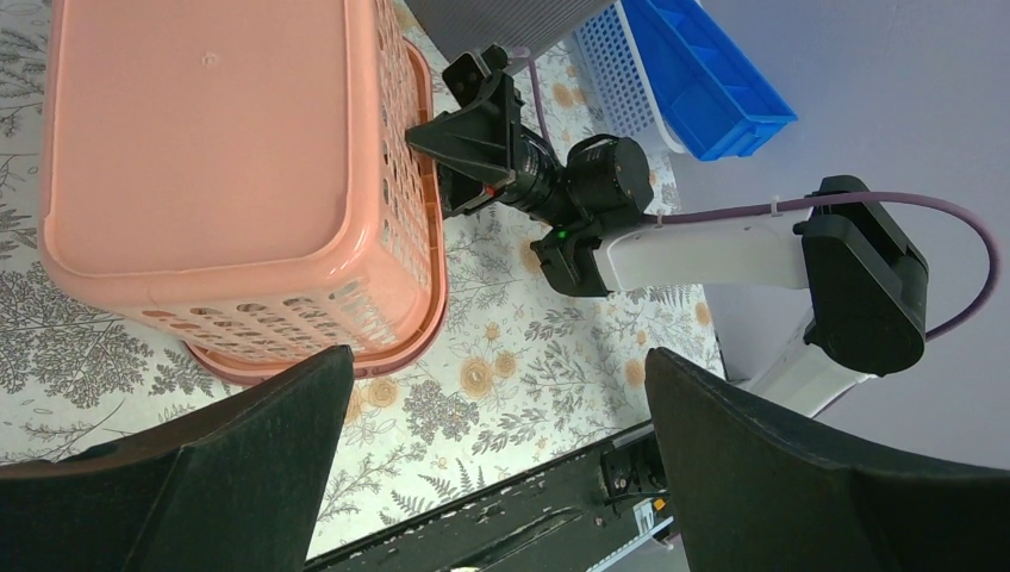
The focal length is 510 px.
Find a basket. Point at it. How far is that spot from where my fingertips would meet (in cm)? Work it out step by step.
Where the fingertips would meet: pixel (500, 356), depth ≈ 14.9 cm
Basket: pixel (239, 217), depth ≈ 22.8 cm
Ahead = object depth − fingertip depth = 22.8 − 14.9 = 7.9 cm
Right of the fingertips ≈ -11.8 cm
Down from the fingertips ≈ -5.2 cm
Straight-line distance = √(ahead² + right² + down²) = √(7.9² + (-11.8)² + (-5.2)²) = 15.1 cm
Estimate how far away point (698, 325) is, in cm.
81.9
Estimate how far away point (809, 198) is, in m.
0.382
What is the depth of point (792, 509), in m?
0.074
